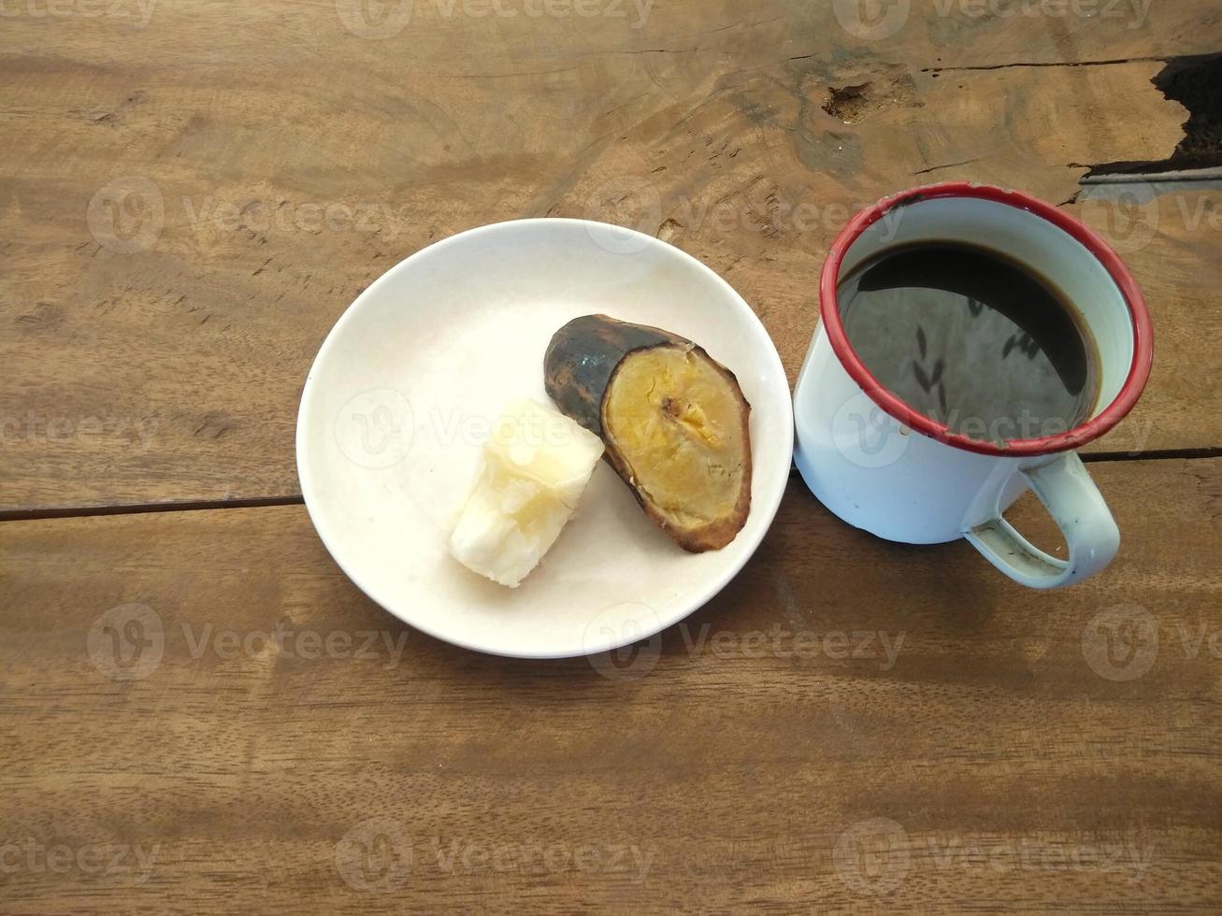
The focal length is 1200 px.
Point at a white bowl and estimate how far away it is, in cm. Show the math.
Pixel: (444, 414)
Edge pixels: (301, 480), (784, 378)
Size in pixels = √((784 − 301)² + (480 − 378)²) = 494 px
Real size ≈ 15.3 cm
Distance from the camera = focal length × real size ÷ size in pixels = 1200 × 15.3 ÷ 494 = 37.2 cm
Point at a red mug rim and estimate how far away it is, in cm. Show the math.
Pixel: (941, 429)
Edge pixels: (824, 270), (1149, 375)
Size in pixels = √((1149 − 824)² + (375 − 270)²) = 342 px
Real size ≈ 8.9 cm
Distance from the camera = focal length × real size ÷ size in pixels = 1200 × 8.9 ÷ 342 = 31.2 cm
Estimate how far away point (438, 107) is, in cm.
44.1
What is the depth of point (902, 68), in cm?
44.5
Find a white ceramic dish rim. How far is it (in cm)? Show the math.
Pixel: (613, 642)
Edge pixels: (298, 422), (789, 463)
Size in pixels = √((789 − 298)² + (463 − 422)²) = 493 px
Real size ≈ 14.4 cm
Distance from the camera = focal length × real size ÷ size in pixels = 1200 × 14.4 ÷ 493 = 35.1 cm
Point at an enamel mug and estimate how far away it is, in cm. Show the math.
Pixel: (940, 462)
Edge pixels: (940, 542), (1006, 191)
Size in pixels = √((1006 − 940)² + (542 − 191)²) = 357 px
Real size ≈ 9.8 cm
Distance from the camera = focal length × real size ÷ size in pixels = 1200 × 9.8 ÷ 357 = 32.9 cm
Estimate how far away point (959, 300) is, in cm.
34.7
